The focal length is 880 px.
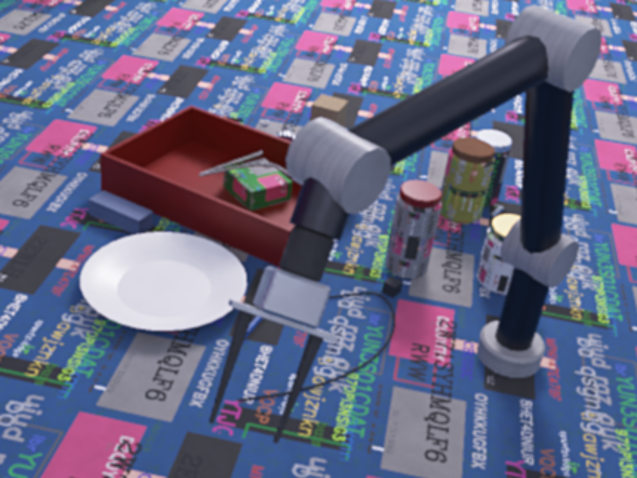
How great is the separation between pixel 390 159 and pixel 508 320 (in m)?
0.457

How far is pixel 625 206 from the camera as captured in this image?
67.39 inches

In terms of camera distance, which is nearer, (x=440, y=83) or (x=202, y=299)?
(x=440, y=83)

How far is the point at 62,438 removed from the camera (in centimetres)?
106.9

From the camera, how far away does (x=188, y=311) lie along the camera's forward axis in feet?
4.230

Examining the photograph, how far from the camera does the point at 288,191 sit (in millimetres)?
1567

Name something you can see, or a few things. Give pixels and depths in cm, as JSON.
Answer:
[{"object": "block", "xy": [120, 213], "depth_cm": 143.9}, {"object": "box", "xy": [258, 185], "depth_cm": 153.6}, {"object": "jar", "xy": [414, 230], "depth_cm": 136.8}]

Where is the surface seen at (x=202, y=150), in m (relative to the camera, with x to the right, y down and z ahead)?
(-0.226, -0.173, 1.704)

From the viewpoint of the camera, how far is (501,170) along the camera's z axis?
1.607 m

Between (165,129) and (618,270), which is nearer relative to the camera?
(618,270)

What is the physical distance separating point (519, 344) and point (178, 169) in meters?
0.723

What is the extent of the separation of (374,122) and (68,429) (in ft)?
1.786

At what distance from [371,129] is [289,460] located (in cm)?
44.5

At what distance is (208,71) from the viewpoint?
202.8 centimetres

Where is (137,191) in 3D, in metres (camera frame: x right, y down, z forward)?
(-0.309, -0.081, 1.500)

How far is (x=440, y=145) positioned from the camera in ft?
6.044

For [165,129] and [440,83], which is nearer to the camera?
[440,83]

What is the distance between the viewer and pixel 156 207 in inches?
58.81
